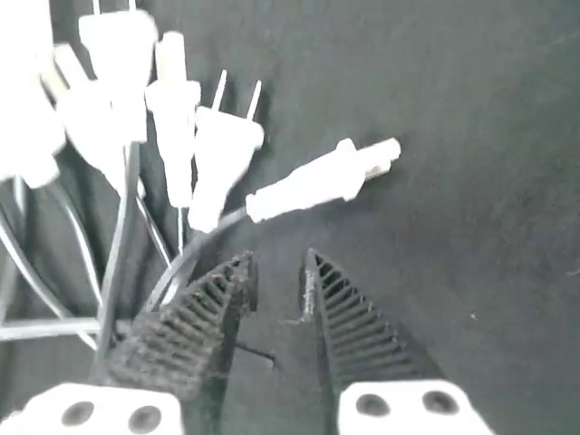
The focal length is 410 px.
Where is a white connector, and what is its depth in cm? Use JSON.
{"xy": [337, 174], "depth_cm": 13.9}
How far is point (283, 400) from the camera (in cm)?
16.9
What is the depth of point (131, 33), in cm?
14.5
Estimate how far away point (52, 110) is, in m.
0.14
